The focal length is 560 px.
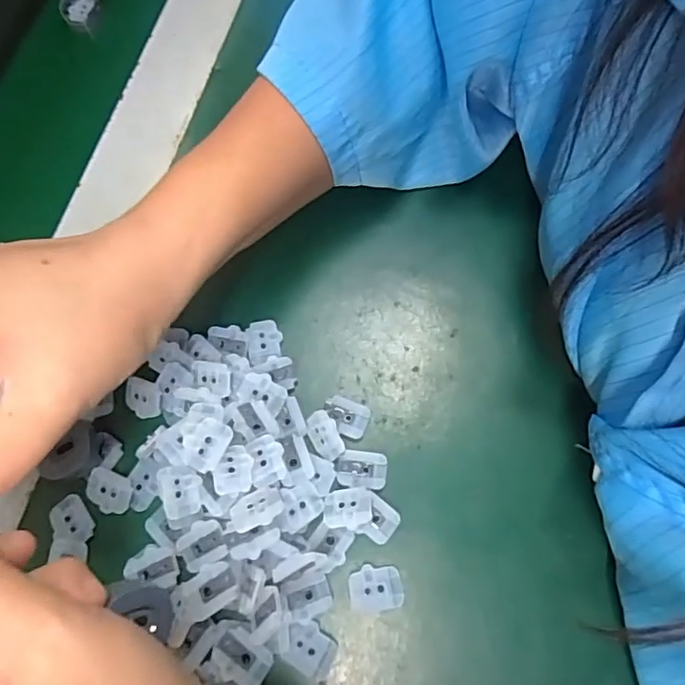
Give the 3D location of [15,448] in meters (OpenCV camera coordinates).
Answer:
(-0.100, 0.032, 0.167)

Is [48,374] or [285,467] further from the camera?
[285,467]

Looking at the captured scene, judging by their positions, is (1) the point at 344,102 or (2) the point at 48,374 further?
(1) the point at 344,102

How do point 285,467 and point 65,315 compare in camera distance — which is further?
point 285,467

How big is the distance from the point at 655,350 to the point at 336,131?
0.484 feet

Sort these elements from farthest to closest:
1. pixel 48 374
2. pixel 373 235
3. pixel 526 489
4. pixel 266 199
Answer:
pixel 373 235
pixel 526 489
pixel 266 199
pixel 48 374

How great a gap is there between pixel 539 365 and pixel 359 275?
0.096 m

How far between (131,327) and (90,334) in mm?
14

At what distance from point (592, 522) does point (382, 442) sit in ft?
0.304

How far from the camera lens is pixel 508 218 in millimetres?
292

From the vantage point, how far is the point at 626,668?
0.223 m

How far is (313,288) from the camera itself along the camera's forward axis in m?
0.283

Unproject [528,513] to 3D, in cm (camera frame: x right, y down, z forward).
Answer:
(7.9, 7.2, 24.6)

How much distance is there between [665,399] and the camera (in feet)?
0.596

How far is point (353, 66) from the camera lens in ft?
0.726

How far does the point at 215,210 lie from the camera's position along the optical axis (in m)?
0.205

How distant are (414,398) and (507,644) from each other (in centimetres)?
10.4

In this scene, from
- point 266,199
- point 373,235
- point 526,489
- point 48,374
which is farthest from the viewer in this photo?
point 373,235

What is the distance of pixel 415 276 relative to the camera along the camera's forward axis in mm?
283

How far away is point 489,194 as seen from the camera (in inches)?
11.68

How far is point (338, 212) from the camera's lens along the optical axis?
29.9 centimetres

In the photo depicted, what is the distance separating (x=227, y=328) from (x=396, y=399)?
0.088 m

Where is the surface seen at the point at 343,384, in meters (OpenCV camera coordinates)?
(0.000, 0.019, 0.266)
